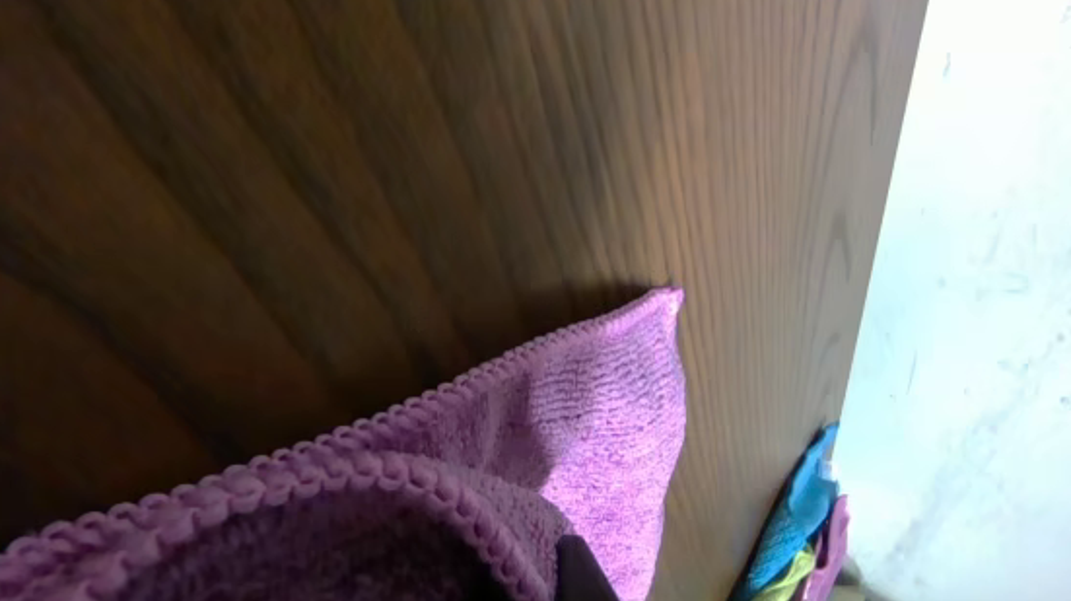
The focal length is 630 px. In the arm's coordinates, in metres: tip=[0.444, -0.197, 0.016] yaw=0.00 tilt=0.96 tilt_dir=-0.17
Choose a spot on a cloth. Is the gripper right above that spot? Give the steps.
Cloth: at (580, 407)
Going straight down, the gripper lands at: (410, 490)
Error right in the image ~ 0.039 m
Error up in the image ~ -0.003 m
Image right, in the arm's axes = (cos(yaw), sin(yaw)) = (cos(0.00), sin(0.00)) = (1.000, 0.000)
Image up, in the arm's axes = (-sin(yaw), cos(yaw)) = (0.000, 1.000)
Move = error right * image right + error up * image up = 0.039 * (1.000, 0.000) + (-0.003) * (0.000, 1.000) = (0.039, -0.003) m
Target = tip + move = (0.444, -0.197) + (0.039, -0.003) = (0.483, -0.200) m
Length of the move = sqrt(0.039**2 + (-0.003)**2) = 0.039 m
Lined up (within 0.02 m)? 0.039 >= 0.02, so no
